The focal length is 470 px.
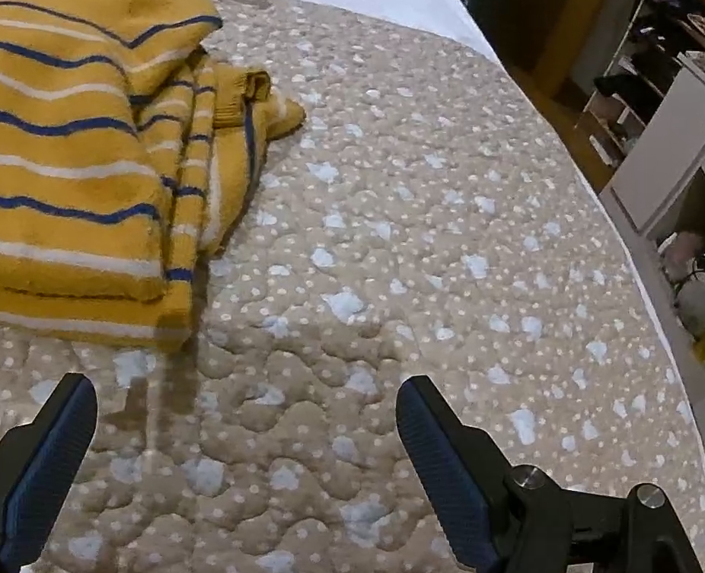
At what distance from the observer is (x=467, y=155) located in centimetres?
34.8

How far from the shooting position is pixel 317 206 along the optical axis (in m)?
0.253

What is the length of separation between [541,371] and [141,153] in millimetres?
221

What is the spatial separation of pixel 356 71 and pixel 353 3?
240 mm

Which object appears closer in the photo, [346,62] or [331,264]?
[331,264]

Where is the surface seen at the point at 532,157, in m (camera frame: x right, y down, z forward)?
(0.167, -0.110, 0.391)

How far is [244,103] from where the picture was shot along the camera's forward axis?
0.242 m

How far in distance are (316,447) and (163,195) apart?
0.109 meters

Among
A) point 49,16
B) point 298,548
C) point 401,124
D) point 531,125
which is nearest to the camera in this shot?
point 298,548

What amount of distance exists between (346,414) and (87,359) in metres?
0.102

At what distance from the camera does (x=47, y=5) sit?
0.595 ft

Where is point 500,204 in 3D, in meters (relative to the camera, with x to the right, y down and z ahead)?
(0.107, -0.055, 0.319)

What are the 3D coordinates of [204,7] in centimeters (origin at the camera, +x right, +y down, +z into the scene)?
(-8.8, -18.0, 25.2)

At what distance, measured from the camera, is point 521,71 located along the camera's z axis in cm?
249.1

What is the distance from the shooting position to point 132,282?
0.139 m

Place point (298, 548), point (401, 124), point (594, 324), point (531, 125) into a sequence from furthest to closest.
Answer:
point (531, 125)
point (401, 124)
point (594, 324)
point (298, 548)

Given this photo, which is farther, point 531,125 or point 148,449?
point 531,125

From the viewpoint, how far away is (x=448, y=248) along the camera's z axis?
0.267 meters

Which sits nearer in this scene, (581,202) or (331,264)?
(331,264)

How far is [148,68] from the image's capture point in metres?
0.202

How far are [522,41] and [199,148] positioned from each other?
2929mm

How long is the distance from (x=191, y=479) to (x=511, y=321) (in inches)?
7.19

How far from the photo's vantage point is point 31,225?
0.133m
